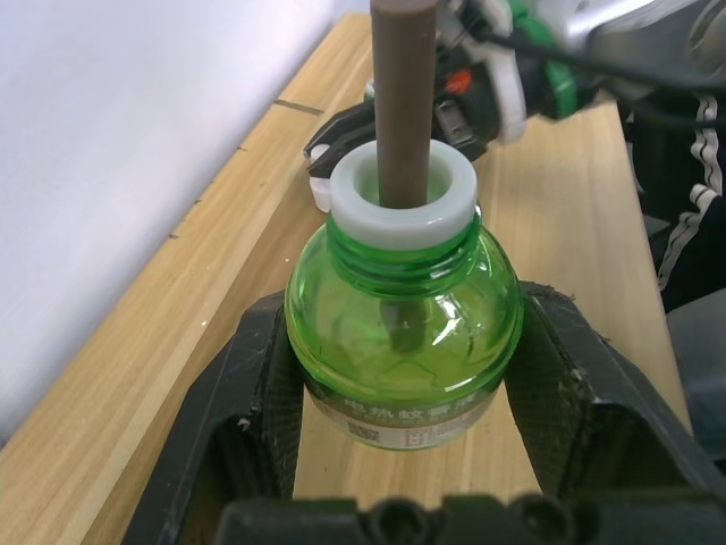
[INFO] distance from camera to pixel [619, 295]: 24 centimeters
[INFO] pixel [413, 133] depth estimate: 6 centimeters
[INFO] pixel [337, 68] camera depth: 43 centimeters
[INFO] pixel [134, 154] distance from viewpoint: 25 centimeters
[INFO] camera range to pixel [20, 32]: 17 centimeters
